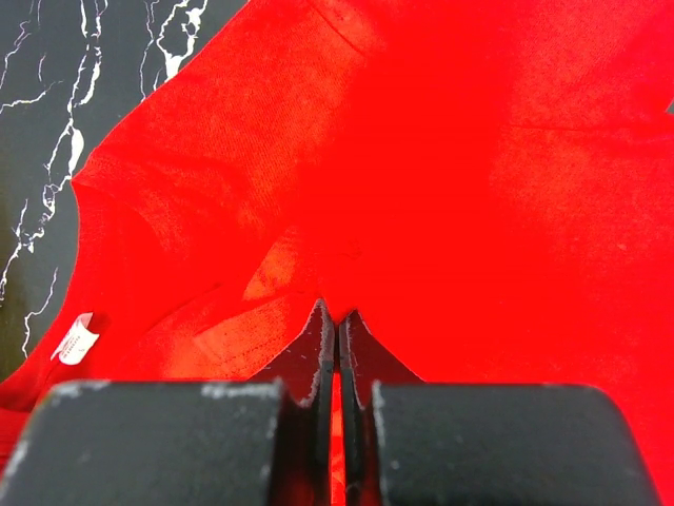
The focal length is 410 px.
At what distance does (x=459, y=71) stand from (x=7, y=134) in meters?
0.28

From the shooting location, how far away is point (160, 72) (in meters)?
0.24

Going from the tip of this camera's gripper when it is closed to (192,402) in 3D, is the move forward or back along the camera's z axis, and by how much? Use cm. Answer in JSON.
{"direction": "back", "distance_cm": 11.6}

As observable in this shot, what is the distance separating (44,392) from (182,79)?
0.21 metres

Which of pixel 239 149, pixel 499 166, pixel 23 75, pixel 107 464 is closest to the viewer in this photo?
pixel 107 464

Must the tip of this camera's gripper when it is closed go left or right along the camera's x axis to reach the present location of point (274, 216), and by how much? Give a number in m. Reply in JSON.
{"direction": "left", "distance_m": 0.035}

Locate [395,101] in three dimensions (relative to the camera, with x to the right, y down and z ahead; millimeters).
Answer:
(28, -80, 212)

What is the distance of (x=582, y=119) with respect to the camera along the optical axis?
19.6 centimetres

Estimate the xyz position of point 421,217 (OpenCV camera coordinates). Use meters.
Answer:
(0.042, -0.021, 0.214)

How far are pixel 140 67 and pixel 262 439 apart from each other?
27.1 cm

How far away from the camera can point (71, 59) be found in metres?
0.25

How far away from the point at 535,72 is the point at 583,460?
0.696ft

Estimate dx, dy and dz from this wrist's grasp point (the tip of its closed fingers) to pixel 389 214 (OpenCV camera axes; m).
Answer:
(0.027, -0.042, 0.069)

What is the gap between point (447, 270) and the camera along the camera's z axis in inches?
8.45

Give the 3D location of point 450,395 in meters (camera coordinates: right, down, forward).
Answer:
(0.009, 0.011, 0.034)

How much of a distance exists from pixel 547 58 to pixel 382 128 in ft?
0.28

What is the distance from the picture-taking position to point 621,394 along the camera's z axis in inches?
7.93

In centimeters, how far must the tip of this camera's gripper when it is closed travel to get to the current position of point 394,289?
7.7

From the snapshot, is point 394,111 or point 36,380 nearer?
point 394,111

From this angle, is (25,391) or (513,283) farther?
(25,391)

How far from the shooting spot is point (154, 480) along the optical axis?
3.0cm

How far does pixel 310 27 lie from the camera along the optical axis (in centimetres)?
21.6

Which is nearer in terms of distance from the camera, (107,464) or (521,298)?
(107,464)

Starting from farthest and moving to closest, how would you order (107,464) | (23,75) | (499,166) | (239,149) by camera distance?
(23,75) → (239,149) → (499,166) → (107,464)

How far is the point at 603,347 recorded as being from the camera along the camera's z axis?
20.2cm

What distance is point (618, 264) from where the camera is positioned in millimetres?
199
